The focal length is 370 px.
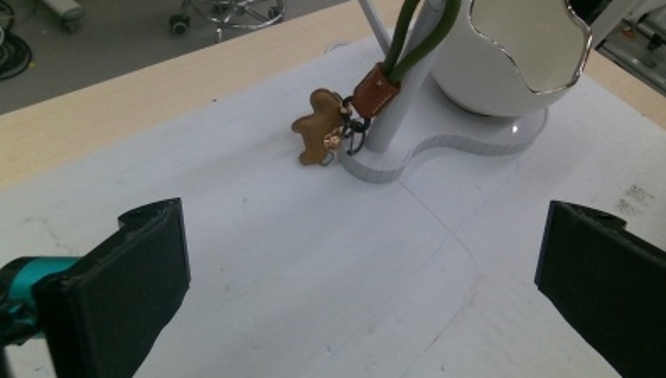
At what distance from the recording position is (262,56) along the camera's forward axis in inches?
14.54

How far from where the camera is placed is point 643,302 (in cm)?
6.6

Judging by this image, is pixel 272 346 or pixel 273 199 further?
pixel 273 199

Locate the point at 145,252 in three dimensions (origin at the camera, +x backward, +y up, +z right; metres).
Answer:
(-0.071, -0.012, -0.037)

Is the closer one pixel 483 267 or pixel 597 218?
pixel 597 218

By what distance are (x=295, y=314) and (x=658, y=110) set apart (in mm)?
534

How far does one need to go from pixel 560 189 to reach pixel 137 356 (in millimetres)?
358

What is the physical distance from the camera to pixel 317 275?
0.236 m

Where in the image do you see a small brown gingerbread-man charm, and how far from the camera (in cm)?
(321, 129), 27.3 cm

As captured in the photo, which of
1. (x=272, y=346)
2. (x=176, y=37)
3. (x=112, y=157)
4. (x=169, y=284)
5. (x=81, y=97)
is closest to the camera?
(x=169, y=284)

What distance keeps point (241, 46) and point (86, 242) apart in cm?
24.2

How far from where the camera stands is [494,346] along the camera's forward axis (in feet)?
0.775

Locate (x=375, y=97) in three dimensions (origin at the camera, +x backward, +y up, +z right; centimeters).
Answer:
(-23.8, 5.9, 2.7)

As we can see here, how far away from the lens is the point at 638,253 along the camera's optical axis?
6.7cm

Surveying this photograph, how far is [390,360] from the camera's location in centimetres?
21.7

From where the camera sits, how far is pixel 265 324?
21.3 cm

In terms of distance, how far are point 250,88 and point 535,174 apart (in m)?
0.265

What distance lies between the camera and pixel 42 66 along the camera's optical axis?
1074mm

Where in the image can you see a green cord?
(418,32)
